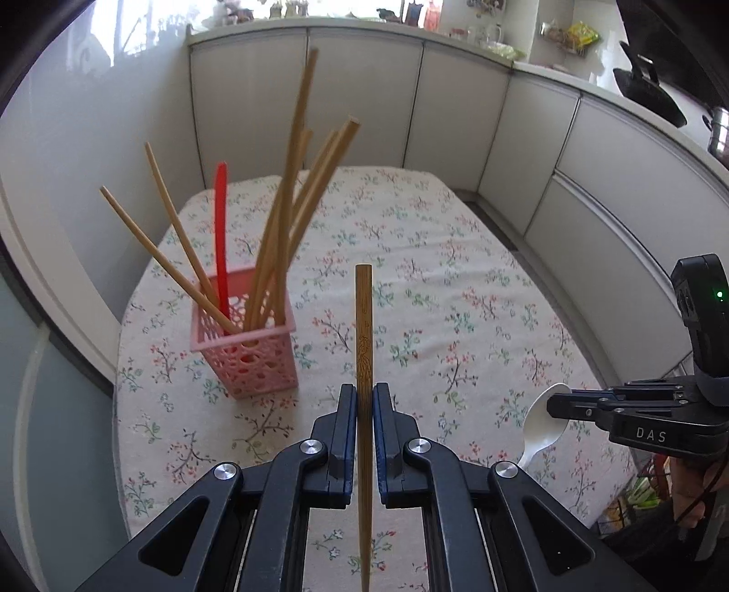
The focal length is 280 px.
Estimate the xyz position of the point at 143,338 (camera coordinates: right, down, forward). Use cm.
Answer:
(-27.0, 2.2, 26.2)

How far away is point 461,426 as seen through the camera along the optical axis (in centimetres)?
25.9

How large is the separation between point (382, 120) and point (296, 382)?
1.014 metres

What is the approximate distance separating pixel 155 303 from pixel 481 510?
399mm

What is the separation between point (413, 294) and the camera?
363mm

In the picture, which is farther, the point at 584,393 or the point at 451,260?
the point at 451,260

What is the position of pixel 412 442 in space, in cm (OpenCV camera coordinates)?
(1.4, 3.6, 7.6)

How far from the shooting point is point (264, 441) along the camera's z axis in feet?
0.749

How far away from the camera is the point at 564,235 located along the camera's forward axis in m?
0.761

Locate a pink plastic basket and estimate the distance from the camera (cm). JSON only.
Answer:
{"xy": [255, 364], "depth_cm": 21.4}

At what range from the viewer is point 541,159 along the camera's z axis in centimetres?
76.3

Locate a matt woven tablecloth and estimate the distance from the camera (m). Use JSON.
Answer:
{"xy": [455, 282], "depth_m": 0.386}

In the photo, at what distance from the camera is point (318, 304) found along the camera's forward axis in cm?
33.5

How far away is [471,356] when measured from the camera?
313 mm

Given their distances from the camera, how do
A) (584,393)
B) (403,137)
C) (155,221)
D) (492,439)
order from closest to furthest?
(584,393) < (492,439) < (155,221) < (403,137)

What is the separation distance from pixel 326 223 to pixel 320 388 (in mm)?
295

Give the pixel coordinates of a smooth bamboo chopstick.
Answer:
(363,328)

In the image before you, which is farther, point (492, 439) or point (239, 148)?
point (239, 148)

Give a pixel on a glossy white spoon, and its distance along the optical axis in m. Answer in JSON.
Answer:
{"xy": [544, 419], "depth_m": 0.177}

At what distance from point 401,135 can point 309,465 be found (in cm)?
115.5

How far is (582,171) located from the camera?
0.604 meters
